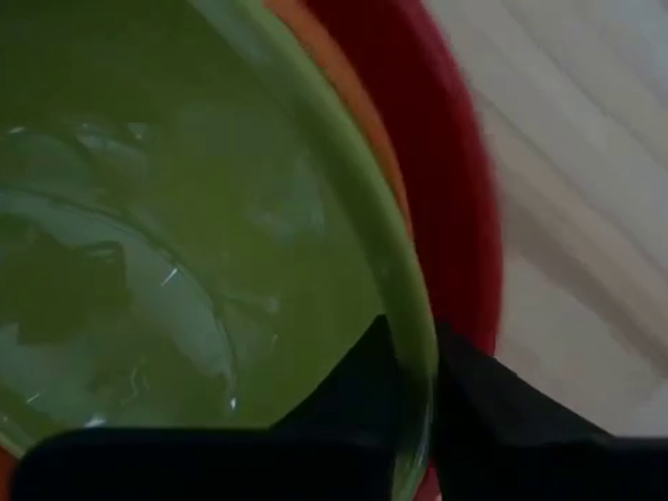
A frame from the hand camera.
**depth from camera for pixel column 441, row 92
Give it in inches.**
4.8 in

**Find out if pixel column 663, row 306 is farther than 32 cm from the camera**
no

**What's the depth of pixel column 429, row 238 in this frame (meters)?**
0.139 m

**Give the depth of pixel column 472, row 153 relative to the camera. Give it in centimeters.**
12.4 cm

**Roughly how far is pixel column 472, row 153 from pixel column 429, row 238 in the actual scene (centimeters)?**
2.9 cm

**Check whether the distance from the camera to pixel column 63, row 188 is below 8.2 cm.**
no

